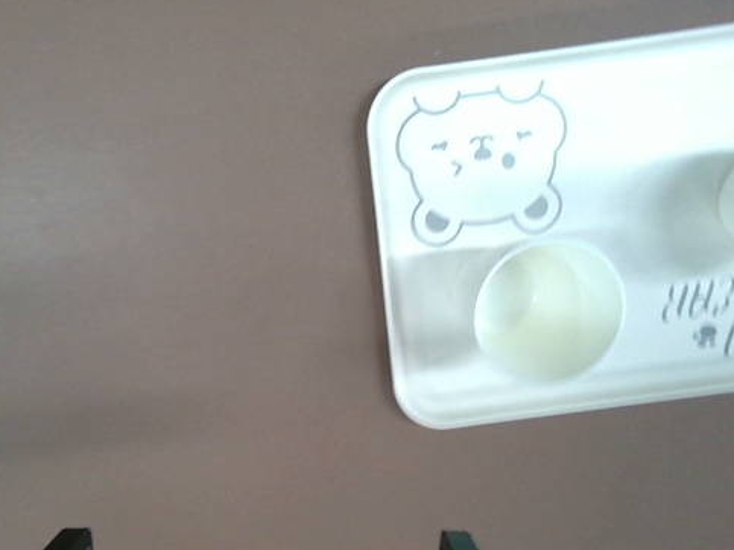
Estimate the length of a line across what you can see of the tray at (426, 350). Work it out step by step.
True span ~ 22.6 cm
Edge pixels: (568, 49), (614, 406)
Apparent span = sqrt((614 - 568)**2 + (406 - 49)**2) = 360 px
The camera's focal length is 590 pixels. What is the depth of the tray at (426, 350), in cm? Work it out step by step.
Distance = focal length * true span / apparent span = 590 * 22.6 / 360 = 37.0 cm
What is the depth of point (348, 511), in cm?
41.2
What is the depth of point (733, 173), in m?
0.357
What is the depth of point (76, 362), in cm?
38.9
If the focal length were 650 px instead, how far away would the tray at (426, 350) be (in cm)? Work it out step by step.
Distance = focal length * true span / apparent span = 650 * 22.6 / 360 = 40.8 cm
